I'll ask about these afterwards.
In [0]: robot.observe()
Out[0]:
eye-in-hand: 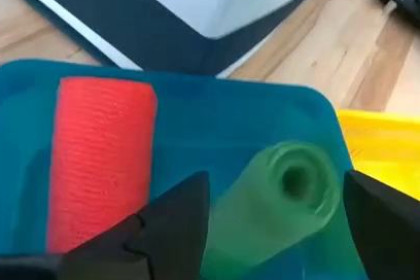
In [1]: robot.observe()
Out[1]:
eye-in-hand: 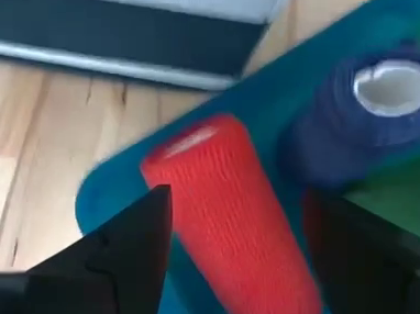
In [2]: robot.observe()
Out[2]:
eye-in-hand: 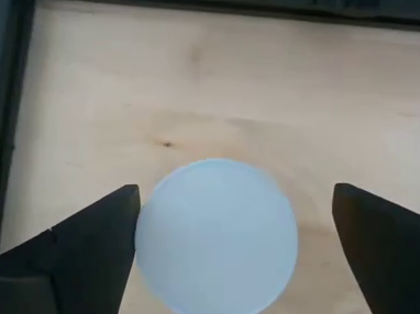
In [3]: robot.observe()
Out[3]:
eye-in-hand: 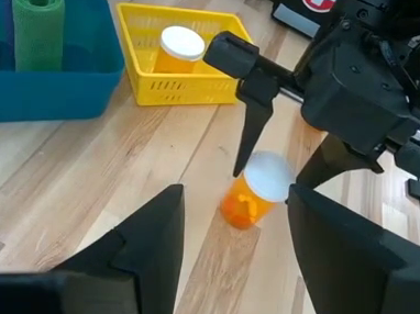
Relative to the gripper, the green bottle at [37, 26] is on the left.
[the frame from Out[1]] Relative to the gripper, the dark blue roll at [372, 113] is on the right.
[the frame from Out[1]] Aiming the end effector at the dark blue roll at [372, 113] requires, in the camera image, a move up.
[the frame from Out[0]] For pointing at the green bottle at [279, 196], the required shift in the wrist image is down.
